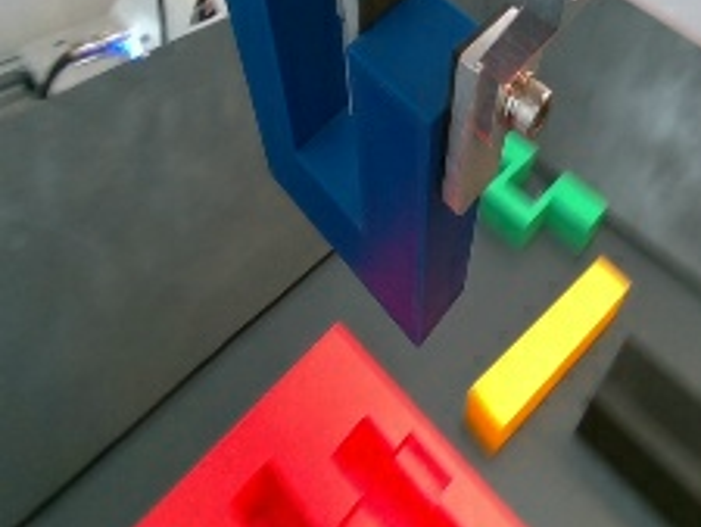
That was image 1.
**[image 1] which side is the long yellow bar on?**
right

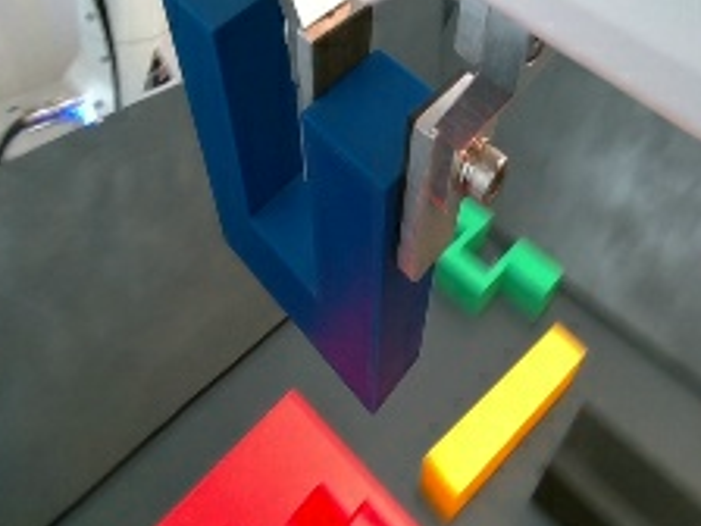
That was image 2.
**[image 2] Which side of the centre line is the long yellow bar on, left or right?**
right

